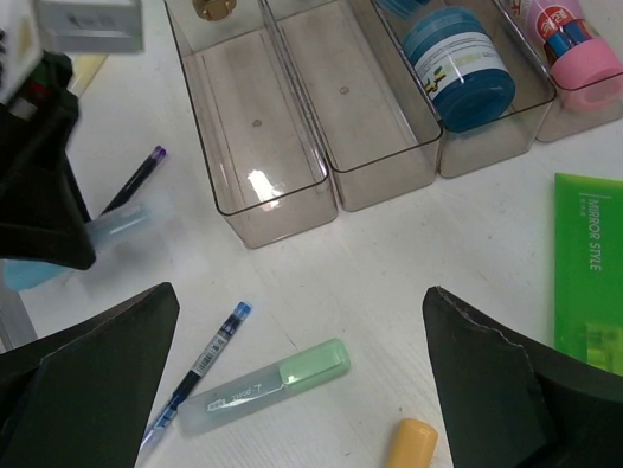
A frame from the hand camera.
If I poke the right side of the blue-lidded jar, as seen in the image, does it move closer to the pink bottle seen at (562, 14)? no
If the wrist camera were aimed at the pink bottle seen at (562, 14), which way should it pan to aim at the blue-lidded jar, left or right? left
